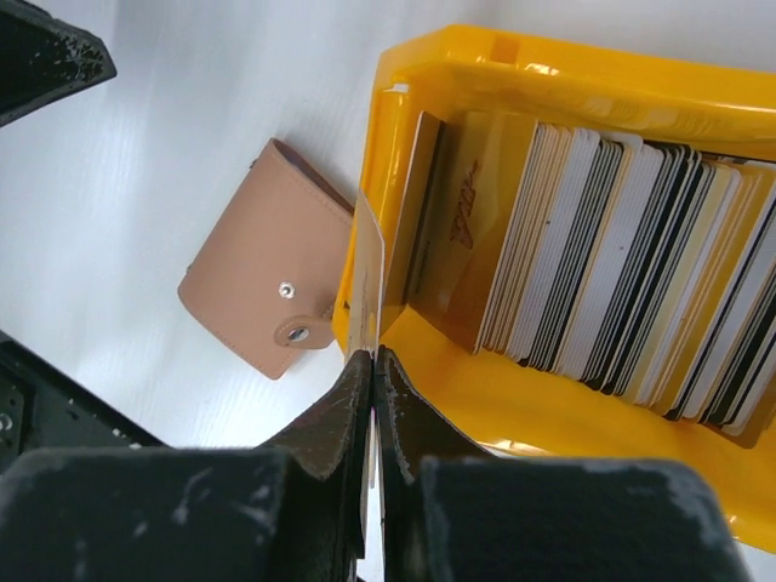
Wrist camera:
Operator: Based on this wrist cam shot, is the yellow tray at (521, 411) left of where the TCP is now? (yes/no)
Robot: No
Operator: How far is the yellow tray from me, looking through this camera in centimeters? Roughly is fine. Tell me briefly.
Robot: It's about 16 centimeters away.
